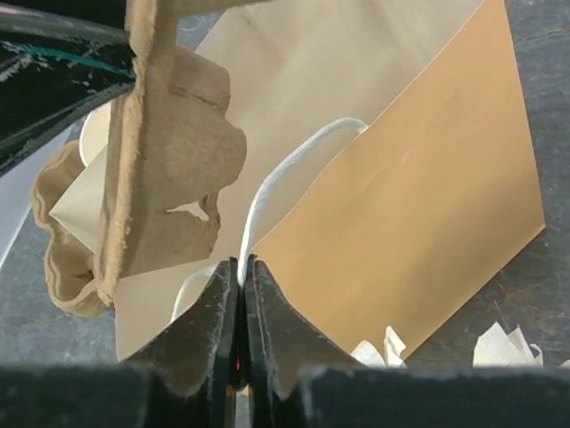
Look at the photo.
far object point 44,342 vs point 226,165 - point 44,342
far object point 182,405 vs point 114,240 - point 114,240
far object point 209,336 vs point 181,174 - point 181,174
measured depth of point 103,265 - 18.0 centimetres
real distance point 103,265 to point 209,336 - 10.3 centimetres
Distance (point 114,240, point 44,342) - 53.1 centimetres
